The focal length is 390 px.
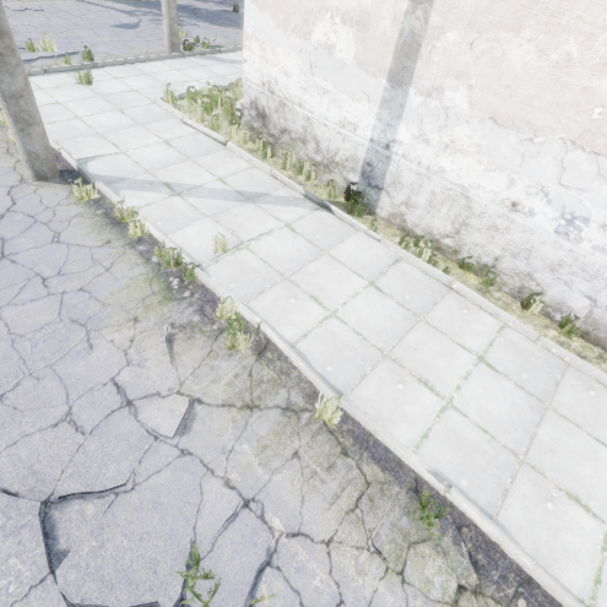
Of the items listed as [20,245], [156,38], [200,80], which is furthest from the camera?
[156,38]

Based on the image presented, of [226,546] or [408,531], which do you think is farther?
[408,531]

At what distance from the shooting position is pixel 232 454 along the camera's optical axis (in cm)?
443

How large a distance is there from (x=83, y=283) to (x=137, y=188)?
8.58ft

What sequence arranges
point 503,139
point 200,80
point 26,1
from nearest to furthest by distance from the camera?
point 503,139
point 200,80
point 26,1

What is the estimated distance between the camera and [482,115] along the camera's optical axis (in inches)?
219

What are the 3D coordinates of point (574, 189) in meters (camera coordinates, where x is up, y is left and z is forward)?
(1.60, -3.77, 5.26)

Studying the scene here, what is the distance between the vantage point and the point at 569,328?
6.18m

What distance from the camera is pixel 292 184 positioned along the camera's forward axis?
8093mm

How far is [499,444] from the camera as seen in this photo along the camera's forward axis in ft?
16.0

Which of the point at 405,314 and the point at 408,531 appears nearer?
the point at 408,531

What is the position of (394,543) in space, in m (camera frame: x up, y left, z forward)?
(-2.33, -0.89, 4.03)

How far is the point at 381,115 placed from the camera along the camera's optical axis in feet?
21.9

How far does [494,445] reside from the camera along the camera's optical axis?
16.0ft

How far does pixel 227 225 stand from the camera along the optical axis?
23.0ft

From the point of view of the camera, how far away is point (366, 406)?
5009mm

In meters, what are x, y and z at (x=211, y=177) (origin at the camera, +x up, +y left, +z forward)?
(2.68, 1.93, 8.10)

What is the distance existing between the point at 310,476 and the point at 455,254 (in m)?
4.71

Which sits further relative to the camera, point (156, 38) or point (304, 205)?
point (156, 38)

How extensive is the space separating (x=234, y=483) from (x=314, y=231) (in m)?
4.53

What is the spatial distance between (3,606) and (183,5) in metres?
22.8

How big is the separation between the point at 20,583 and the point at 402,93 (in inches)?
296

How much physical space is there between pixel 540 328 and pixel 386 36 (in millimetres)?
5307
